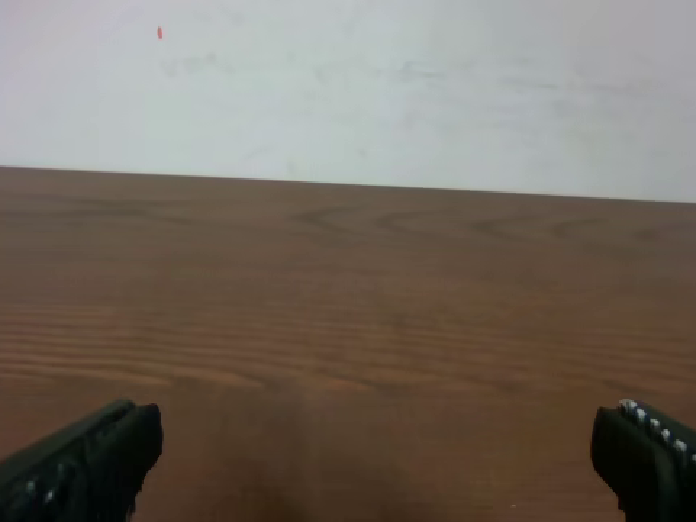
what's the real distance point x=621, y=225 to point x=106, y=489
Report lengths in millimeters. 600 mm or so.
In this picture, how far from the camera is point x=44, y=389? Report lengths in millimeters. Its depth is about 311 mm.
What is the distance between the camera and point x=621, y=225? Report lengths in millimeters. I'd estimate 547 mm.
